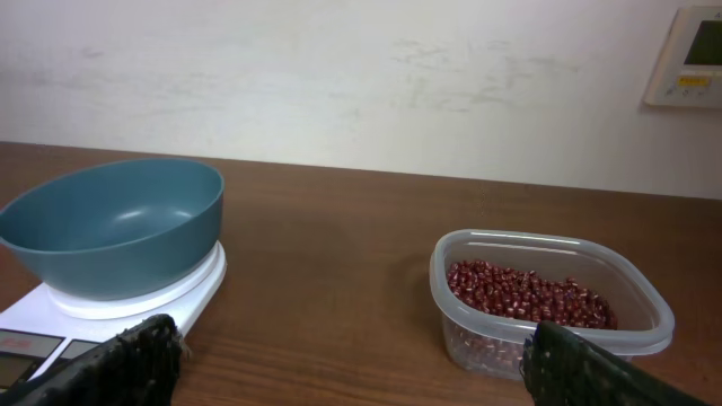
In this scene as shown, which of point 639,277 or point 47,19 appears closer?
point 639,277

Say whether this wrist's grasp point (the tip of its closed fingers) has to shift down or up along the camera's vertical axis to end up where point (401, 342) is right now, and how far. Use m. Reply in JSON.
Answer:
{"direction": "down", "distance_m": 0.085}

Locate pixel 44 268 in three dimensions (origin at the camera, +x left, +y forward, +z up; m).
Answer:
(0.221, 0.256, -0.047)

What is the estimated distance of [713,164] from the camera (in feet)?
1.81

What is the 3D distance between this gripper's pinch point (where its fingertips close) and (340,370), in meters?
0.22

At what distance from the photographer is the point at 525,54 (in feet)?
1.71

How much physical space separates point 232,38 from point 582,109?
1.799 feet

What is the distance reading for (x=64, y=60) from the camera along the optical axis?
2.081 ft

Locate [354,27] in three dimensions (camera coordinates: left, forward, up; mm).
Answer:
(5, 542, 259)

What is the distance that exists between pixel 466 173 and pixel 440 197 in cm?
9.3

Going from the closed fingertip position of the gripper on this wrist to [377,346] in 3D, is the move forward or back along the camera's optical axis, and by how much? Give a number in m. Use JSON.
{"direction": "forward", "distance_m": 0.214}

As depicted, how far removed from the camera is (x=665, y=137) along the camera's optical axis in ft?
1.79

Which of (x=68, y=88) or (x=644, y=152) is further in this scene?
(x=68, y=88)

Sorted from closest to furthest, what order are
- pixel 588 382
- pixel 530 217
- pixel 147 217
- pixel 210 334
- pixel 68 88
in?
1. pixel 588 382
2. pixel 210 334
3. pixel 147 217
4. pixel 530 217
5. pixel 68 88

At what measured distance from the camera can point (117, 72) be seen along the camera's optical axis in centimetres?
63.1

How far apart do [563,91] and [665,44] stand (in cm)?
13.0

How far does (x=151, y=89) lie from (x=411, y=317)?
0.59 meters

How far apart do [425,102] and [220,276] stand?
0.40 m

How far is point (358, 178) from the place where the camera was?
1.997 feet

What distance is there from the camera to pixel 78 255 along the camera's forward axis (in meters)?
0.24

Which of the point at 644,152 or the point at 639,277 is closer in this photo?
the point at 639,277

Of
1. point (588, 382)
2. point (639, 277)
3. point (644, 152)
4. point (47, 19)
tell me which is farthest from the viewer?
point (47, 19)

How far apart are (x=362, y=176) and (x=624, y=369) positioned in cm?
55.8

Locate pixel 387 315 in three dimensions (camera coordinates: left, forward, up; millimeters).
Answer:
(-28, 341, -105)

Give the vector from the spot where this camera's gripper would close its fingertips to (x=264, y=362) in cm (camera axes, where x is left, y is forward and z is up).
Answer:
(7.5, 19.7, -9.4)

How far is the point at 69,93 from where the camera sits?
662 mm

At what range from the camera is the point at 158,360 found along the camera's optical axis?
0.281 feet
